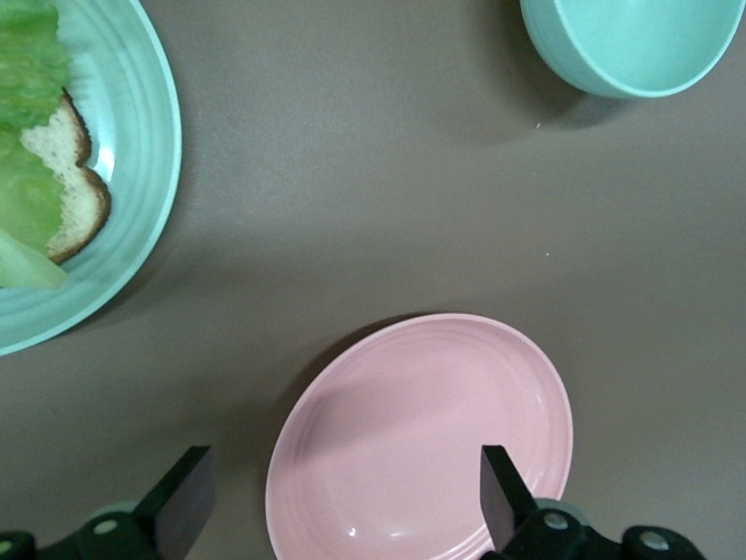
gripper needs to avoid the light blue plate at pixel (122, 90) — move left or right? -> Right.
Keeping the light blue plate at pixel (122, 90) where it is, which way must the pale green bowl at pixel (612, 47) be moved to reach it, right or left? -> Left.
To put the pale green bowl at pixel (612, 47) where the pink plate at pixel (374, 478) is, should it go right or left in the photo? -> Left.
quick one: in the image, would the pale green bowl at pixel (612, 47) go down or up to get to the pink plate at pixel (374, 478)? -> Down.
